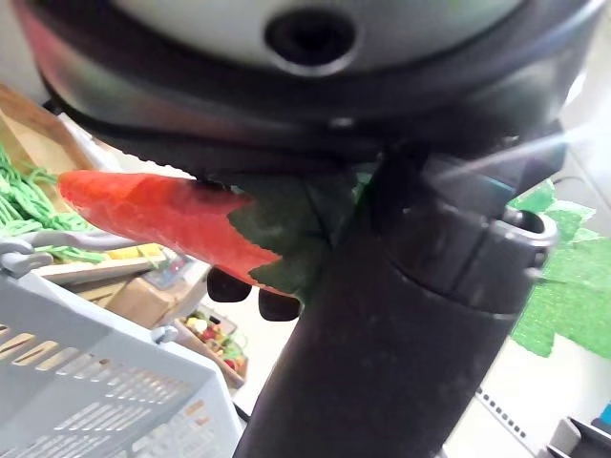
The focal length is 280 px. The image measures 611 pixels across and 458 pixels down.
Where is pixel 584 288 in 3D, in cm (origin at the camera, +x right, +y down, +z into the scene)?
(9.3, 1.5, 9.8)

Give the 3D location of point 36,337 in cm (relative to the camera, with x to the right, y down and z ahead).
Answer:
(-14.7, 4.8, 14.9)

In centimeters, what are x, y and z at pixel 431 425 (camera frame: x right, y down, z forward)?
(2.6, 4.0, 6.4)

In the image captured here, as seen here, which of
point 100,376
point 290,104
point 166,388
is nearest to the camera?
point 290,104

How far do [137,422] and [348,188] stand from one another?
0.988 ft

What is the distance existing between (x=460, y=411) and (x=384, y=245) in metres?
0.042

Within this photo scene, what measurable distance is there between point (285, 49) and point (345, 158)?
0.025m

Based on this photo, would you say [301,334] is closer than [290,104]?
No

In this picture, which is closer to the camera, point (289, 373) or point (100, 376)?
point (289, 373)

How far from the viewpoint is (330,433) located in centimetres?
6.7

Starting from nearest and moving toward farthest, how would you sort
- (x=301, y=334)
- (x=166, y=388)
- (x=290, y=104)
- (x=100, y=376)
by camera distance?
(x=290, y=104), (x=301, y=334), (x=100, y=376), (x=166, y=388)

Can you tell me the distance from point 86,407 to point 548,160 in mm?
286

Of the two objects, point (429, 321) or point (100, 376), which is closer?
point (429, 321)

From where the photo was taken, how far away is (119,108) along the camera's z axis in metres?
0.066

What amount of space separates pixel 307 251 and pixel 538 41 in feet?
0.192

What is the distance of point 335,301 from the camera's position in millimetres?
65

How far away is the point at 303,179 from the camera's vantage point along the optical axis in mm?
70

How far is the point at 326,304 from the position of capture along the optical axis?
0.067m

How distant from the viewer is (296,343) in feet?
0.239

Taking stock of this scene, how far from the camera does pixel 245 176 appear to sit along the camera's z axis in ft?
0.235

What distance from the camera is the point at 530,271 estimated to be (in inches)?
2.28

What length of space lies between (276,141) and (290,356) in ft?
0.170

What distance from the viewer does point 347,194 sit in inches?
2.79
